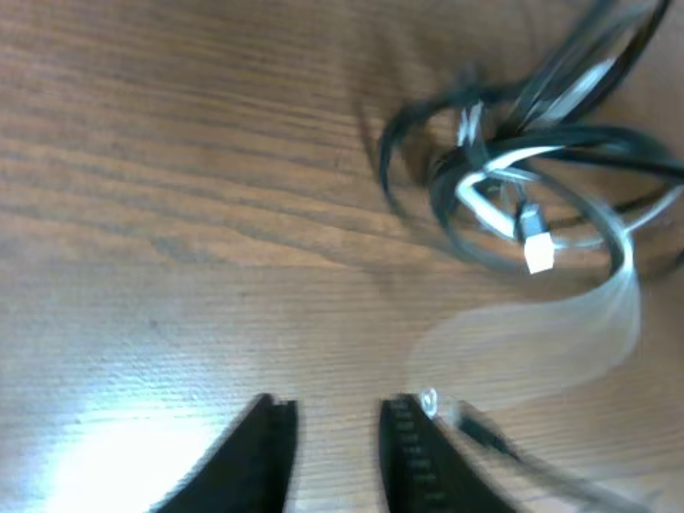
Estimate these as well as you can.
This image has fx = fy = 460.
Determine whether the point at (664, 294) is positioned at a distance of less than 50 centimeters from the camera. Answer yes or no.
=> yes
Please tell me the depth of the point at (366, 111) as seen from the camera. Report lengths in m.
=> 0.279 meters
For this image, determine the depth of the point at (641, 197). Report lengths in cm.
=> 36.6 centimeters
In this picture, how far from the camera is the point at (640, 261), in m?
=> 0.368 meters
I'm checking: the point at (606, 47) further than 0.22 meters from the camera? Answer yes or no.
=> yes
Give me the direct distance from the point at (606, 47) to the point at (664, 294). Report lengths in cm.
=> 20.2 centimeters
